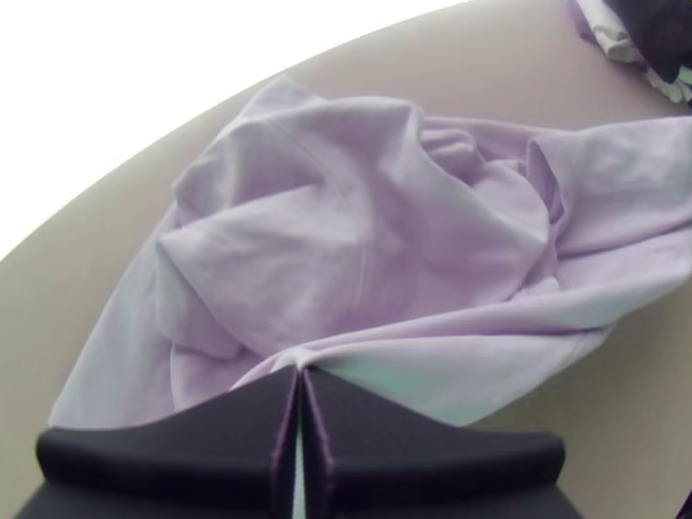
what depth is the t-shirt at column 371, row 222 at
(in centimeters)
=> ~20.7 centimeters
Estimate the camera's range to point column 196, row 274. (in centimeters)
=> ~19.4 centimeters
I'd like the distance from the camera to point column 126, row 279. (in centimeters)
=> ~24.5 centimeters
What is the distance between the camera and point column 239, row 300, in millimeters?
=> ~194 millimeters
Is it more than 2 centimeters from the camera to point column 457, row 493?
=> yep
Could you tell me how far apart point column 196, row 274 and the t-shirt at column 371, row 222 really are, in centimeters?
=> ~9.7 centimeters
